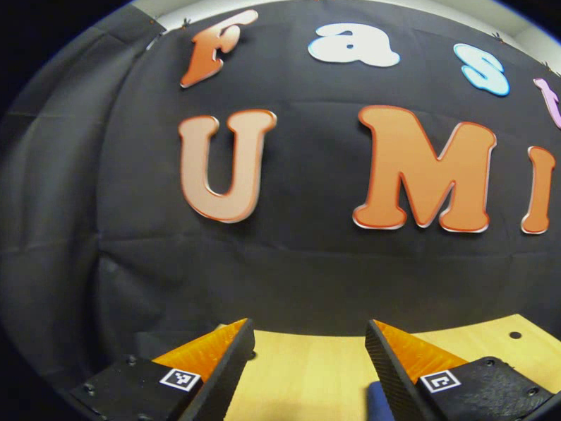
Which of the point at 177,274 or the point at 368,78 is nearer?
the point at 368,78

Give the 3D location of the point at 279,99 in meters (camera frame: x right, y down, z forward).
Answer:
(-0.013, -0.326, 0.524)

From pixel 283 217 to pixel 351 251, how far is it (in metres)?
0.201

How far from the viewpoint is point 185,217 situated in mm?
608

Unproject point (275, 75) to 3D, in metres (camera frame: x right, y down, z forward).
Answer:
(-0.029, -0.424, 0.521)

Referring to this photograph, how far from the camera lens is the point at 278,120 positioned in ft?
1.741

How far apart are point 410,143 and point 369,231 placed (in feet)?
0.877

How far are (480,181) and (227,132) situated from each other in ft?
2.230

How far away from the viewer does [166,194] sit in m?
0.587

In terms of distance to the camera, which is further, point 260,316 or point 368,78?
point 260,316

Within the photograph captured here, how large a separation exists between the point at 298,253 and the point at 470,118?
2.077 ft

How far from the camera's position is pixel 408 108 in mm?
439

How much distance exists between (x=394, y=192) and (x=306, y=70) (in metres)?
0.436

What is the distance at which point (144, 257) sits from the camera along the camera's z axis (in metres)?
0.587

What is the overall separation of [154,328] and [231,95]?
2.798ft

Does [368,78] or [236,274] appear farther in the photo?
[236,274]

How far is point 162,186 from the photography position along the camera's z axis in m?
0.584

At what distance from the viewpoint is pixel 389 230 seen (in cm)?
50.3

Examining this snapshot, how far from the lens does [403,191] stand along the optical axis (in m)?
0.479

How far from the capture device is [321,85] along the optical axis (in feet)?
1.628

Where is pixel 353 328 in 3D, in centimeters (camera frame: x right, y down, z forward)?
(21.2, 40.8, 57.2)
